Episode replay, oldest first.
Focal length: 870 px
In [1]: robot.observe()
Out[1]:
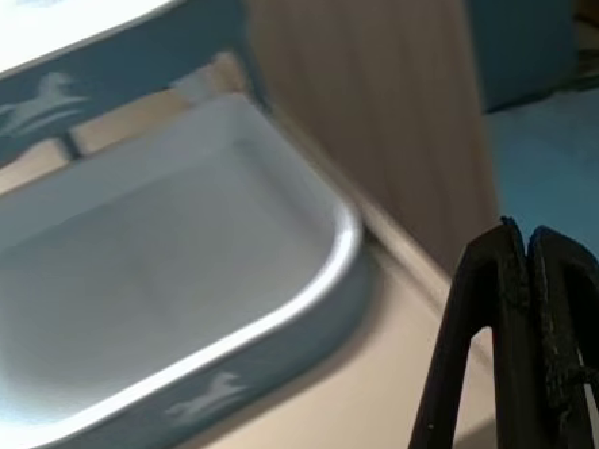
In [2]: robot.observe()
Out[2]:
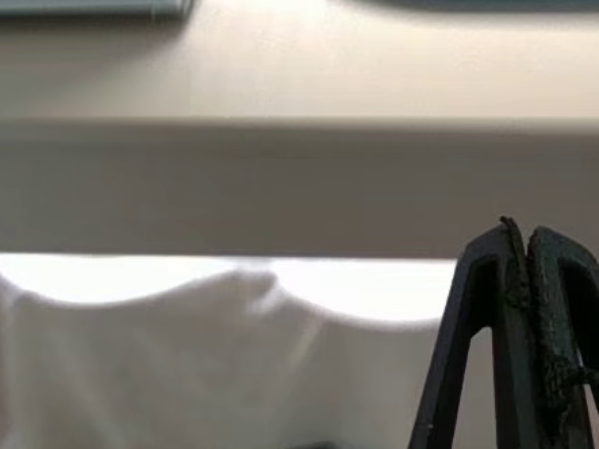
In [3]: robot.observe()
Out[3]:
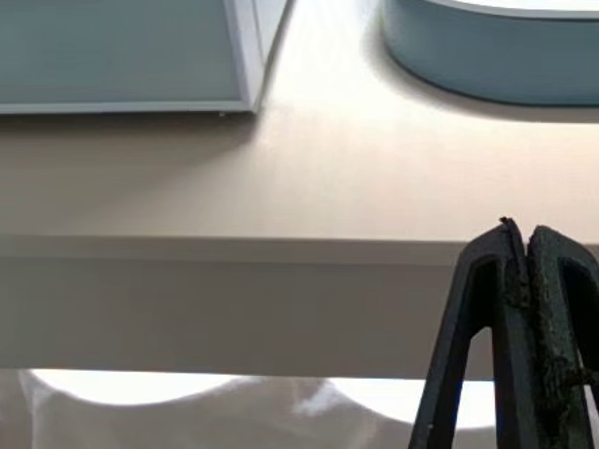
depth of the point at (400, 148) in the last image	18.2 in
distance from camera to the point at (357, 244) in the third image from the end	26.7 in
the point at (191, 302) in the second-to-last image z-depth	29.2 in
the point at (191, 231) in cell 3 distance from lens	16.7 in
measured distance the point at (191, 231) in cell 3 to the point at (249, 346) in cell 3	2.9 in
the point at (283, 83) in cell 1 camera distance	46.1 in
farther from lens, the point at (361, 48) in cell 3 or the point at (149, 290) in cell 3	the point at (361, 48) in cell 3
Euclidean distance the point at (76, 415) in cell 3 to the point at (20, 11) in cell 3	13.9 in
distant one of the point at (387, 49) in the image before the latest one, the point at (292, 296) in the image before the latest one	the point at (292, 296) in the image before the latest one
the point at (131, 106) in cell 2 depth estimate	18.8 in
